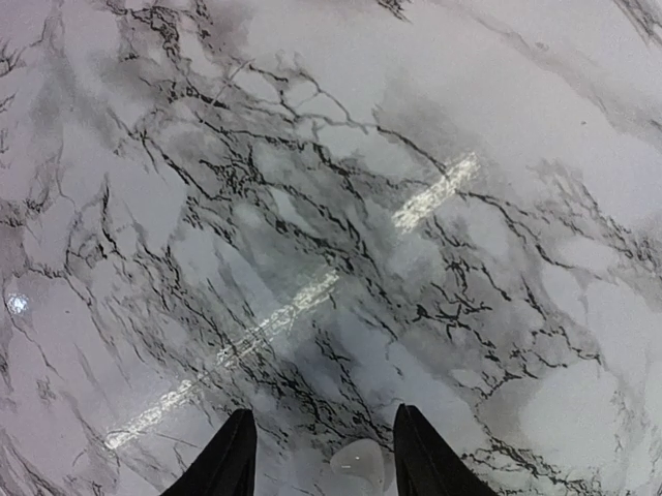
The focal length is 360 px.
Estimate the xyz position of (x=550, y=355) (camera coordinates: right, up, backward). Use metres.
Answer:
(0.082, -0.040, -0.107)

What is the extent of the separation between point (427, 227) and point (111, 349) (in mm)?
133

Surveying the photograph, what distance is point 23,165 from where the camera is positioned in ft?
0.442

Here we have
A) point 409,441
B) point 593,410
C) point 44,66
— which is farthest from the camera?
point 44,66

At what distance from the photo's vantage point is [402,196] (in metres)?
0.113

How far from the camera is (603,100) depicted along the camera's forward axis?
0.102 m

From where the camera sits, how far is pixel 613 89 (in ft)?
0.332

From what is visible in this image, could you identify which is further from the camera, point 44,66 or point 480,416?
point 44,66

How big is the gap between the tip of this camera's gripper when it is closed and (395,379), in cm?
3.2

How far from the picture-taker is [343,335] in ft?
0.380

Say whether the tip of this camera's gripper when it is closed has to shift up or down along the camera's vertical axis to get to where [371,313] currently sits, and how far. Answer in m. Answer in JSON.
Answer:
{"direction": "up", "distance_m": 0.030}

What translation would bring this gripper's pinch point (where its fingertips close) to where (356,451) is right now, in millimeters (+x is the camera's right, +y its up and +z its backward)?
(11, -22, -20)

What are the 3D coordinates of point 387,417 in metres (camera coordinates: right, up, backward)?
(0.023, -0.060, -0.114)

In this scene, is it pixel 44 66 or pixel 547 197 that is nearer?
pixel 547 197

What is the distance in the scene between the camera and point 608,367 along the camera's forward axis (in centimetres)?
10.3

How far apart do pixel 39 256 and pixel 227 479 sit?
0.140 metres

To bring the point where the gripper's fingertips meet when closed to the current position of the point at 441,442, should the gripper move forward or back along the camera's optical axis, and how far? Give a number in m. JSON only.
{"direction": "back", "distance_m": 0.022}

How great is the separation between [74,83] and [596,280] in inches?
9.39

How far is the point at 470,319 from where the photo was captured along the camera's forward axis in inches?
4.35

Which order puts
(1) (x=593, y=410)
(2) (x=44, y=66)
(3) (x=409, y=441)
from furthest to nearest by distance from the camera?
(2) (x=44, y=66) → (1) (x=593, y=410) → (3) (x=409, y=441)

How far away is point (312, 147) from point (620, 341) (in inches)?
5.50

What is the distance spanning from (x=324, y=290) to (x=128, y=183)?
87mm

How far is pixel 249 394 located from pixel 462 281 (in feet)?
0.276

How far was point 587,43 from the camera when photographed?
4.02 inches

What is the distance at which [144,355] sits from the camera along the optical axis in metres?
0.125

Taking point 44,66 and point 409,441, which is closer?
point 409,441

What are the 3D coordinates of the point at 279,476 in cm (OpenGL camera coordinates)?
(-1.7, -9.1, -11.9)
